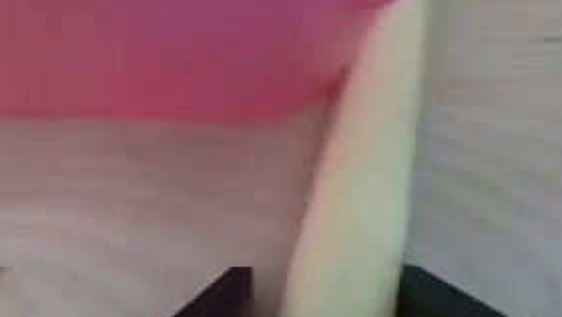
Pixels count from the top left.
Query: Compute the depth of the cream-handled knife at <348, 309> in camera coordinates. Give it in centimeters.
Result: 9 centimeters
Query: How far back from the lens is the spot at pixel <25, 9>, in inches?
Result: 3 inches
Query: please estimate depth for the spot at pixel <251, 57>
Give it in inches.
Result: 4 inches
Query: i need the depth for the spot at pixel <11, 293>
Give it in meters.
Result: 0.10 meters
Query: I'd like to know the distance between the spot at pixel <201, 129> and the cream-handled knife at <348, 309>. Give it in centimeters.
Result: 4 centimeters
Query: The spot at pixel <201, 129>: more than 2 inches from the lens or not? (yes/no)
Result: Yes
